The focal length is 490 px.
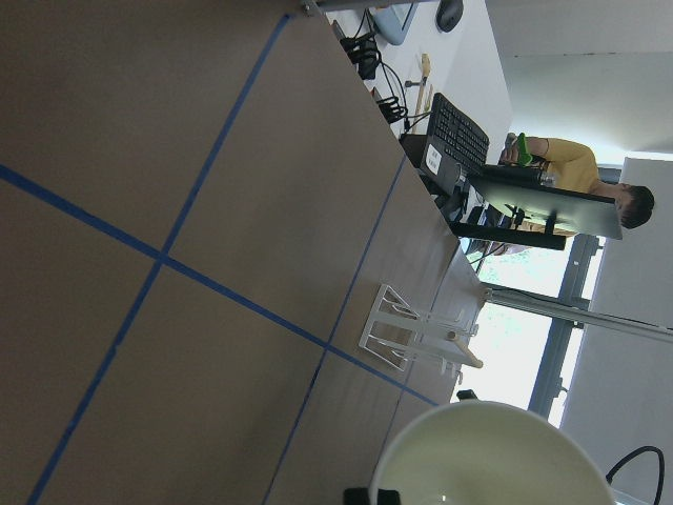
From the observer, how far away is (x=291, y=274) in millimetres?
724

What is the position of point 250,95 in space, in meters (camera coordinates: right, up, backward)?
(-0.104, 0.193, -0.591)

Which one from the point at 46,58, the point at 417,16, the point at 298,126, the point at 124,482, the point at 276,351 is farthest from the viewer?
the point at 417,16

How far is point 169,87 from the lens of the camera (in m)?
0.499

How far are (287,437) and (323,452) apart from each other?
141 millimetres

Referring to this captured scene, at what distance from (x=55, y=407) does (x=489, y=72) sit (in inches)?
57.93

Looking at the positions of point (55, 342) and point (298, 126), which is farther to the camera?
point (298, 126)

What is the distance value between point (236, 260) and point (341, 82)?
12.51 inches

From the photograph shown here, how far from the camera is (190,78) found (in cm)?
51.7

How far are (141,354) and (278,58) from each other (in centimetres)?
39.1

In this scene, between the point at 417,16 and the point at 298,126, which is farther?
the point at 417,16

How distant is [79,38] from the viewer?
0.418 m

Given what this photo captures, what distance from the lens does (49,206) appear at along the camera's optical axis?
0.424 m

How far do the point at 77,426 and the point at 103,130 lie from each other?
290 mm

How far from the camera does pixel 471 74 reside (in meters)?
1.401

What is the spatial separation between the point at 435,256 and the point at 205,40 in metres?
0.788

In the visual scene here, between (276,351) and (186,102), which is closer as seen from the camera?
(186,102)

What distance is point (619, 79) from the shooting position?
86.60 inches

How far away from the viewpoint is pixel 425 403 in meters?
1.317

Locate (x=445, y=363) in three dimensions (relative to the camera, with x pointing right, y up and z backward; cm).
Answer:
(20.3, -20.3, -91.6)

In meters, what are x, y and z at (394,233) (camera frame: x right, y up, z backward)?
(0.115, 0.044, -0.973)

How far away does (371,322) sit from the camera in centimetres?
95.0

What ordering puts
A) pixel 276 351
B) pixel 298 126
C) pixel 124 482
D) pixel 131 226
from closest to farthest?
pixel 131 226
pixel 124 482
pixel 298 126
pixel 276 351
